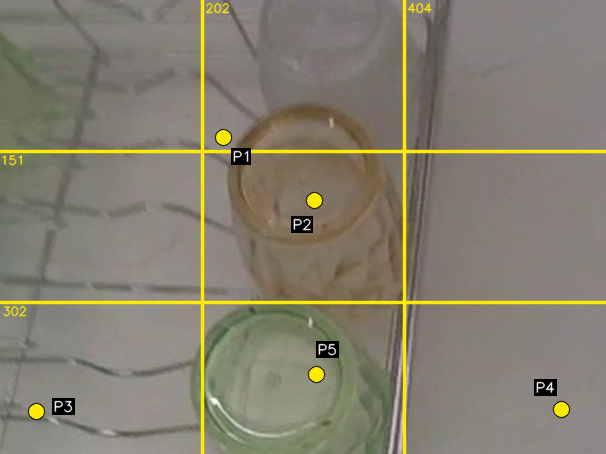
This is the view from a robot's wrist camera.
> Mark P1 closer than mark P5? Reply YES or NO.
NO
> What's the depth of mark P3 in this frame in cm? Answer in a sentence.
That's 38.7 centimetres.
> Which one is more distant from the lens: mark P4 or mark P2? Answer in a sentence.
Mark P4 sits farther back.
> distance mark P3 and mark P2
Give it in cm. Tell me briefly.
Roughly 19.0 centimetres in a straight line.
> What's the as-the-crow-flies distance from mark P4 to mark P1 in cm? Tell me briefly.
About 21.3 centimetres apart.
